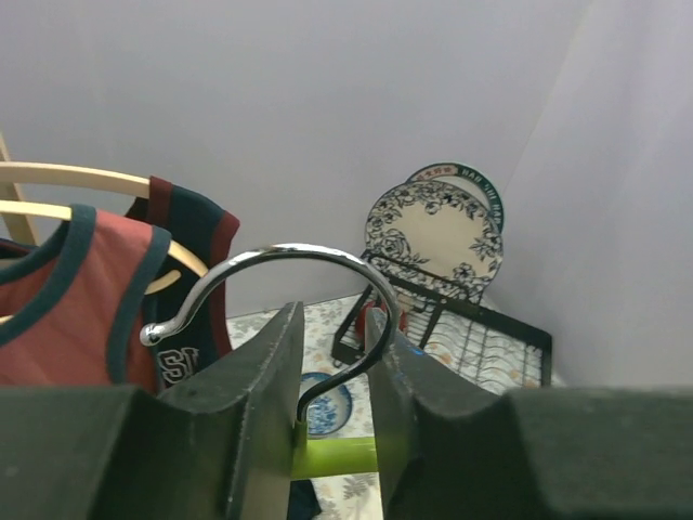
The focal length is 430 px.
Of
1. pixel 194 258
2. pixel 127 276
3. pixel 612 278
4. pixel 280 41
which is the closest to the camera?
pixel 127 276

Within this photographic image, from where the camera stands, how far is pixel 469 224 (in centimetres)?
63.5

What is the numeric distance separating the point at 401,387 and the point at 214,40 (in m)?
0.632

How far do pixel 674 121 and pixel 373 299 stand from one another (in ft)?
1.943

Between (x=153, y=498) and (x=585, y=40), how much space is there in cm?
96.5

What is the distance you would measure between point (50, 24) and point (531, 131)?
0.861 m

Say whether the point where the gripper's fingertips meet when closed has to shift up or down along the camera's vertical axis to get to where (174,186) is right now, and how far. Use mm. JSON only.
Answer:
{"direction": "up", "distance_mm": 82}

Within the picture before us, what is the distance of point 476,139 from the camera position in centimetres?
87.0

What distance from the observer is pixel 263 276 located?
2.882ft

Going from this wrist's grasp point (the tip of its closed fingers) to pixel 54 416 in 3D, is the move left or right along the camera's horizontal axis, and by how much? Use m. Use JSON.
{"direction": "left", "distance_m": 0.020}

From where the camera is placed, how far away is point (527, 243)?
38.18 inches

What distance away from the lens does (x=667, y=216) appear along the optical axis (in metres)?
0.681

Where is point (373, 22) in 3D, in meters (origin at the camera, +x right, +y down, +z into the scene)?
(0.054, -0.372, 0.649)

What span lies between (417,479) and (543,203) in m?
0.968

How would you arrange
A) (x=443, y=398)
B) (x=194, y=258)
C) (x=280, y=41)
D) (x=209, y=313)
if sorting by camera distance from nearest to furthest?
(x=443, y=398), (x=194, y=258), (x=209, y=313), (x=280, y=41)

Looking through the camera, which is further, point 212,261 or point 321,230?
point 321,230

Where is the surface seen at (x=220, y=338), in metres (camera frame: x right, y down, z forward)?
(-0.123, 0.078, 0.443)

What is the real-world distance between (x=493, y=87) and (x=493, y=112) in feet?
0.170

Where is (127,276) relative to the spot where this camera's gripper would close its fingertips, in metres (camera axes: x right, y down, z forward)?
(-0.167, -0.008, 0.189)

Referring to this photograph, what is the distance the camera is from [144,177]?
665 millimetres

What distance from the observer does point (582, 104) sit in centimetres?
79.1

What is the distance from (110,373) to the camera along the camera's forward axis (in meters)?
0.392

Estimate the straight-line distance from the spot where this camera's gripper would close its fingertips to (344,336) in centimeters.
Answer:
72.8

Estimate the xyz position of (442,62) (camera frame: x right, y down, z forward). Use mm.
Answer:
(181, -350, 732)

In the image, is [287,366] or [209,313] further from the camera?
[209,313]

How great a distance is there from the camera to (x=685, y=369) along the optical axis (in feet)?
2.273

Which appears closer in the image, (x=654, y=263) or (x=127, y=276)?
(x=127, y=276)
